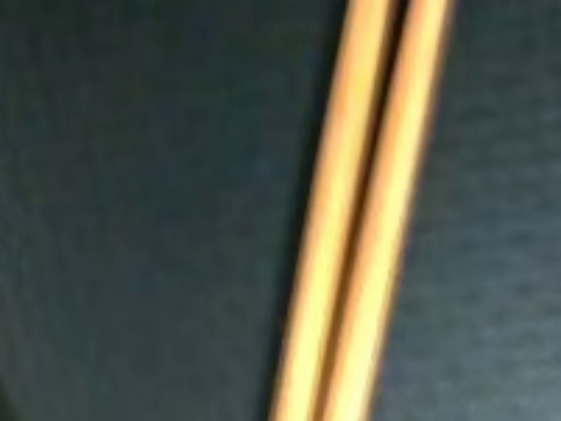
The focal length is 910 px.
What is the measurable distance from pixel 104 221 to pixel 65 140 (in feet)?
0.056

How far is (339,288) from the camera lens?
0.174 metres

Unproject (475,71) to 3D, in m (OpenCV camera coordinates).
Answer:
(0.033, -0.024, 0.167)

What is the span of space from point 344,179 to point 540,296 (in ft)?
0.135

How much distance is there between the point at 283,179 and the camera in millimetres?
171

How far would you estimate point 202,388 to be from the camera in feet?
0.582

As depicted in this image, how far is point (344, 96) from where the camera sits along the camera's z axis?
0.547 feet

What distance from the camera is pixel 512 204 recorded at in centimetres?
17.2

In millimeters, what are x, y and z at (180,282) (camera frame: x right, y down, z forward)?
(-20, 14, 174)

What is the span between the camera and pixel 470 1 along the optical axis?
16.5 cm

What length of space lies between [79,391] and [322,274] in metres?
0.054

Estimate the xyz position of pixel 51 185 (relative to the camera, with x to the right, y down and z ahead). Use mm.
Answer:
(-44, -5, 170)

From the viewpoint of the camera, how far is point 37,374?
0.176m

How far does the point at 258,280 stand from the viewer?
0.570 feet

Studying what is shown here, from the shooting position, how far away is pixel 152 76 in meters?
0.167

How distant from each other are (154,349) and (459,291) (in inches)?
2.28

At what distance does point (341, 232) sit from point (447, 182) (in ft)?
0.067
